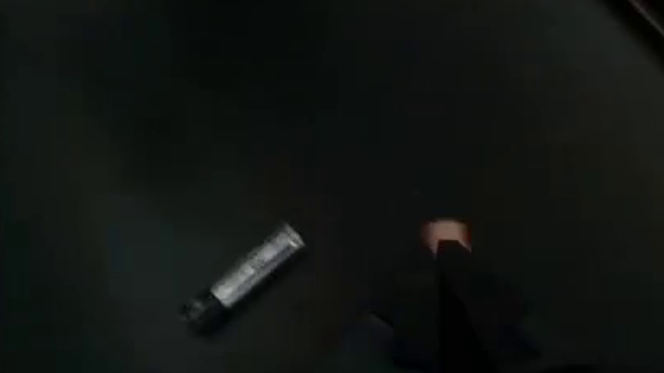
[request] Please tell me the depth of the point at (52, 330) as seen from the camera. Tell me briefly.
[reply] About 171 mm from the camera.
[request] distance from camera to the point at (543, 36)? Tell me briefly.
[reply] About 191 mm from the camera.
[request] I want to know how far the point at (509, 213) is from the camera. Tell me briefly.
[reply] Roughly 171 mm.
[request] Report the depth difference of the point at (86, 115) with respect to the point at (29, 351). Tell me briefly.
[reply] 26 mm.
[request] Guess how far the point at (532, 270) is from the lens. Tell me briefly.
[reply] Maybe 165 mm.
